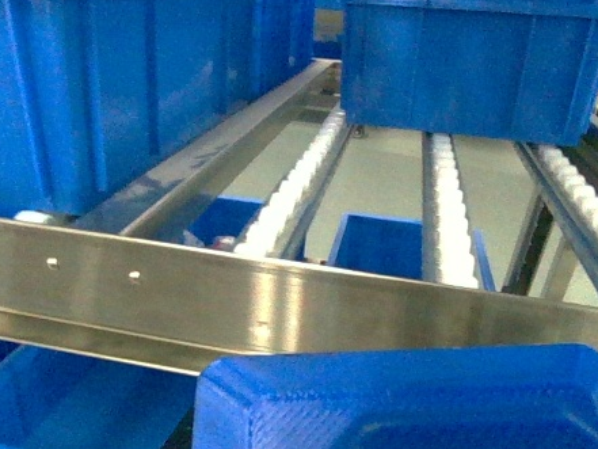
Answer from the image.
- Report the point-to-point distance between the point at (58, 6) and the point at (597, 276). [meters]
= 0.455
- What is the Euclidean distance between the point at (11, 258) and the point at (12, 406) in meters?
= 0.572
- From where the camera sits, does the point at (11, 258) lie nearer than the point at (297, 198)?
= yes
- The point at (58, 6) nearer to the lens than the point at (522, 96)?
= yes
- Measure how much further back the point at (12, 406) is relative to the point at (597, 276). [meters]
= 0.365
- What distance separates the point at (171, 118) from the camera in meters?
= 0.549
